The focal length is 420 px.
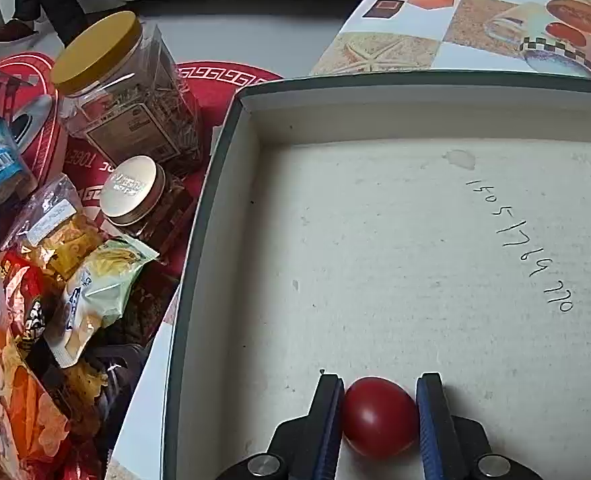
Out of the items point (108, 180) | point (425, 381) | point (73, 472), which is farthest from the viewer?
point (108, 180)

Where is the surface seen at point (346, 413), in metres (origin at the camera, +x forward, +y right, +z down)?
(0.105, 0.013, 0.047)

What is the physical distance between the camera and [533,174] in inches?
5.83

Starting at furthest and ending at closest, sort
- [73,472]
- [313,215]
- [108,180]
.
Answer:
[108,180] > [73,472] > [313,215]

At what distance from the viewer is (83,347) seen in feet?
0.932

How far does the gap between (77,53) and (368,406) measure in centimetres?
42.2

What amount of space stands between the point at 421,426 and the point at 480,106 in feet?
0.414

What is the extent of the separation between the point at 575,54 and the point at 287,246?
0.644 ft

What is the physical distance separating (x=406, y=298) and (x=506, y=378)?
4.4cm

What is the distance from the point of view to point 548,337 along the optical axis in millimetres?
116

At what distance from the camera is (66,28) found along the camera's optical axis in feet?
4.541

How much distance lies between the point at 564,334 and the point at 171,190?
36.8cm

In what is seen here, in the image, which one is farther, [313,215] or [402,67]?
[402,67]

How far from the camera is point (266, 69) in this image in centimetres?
111.3

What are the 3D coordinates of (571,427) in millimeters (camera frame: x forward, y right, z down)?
(100, 85, 59)

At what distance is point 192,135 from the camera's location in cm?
46.0

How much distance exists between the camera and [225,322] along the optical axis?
14.3cm

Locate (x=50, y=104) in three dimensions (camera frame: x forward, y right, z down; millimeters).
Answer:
(529, -381, -209)

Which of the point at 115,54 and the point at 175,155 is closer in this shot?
the point at 115,54

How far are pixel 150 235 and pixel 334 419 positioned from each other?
1.110ft

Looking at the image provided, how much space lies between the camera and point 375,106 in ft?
0.531

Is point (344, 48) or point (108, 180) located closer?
point (344, 48)

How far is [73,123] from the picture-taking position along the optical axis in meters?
0.370
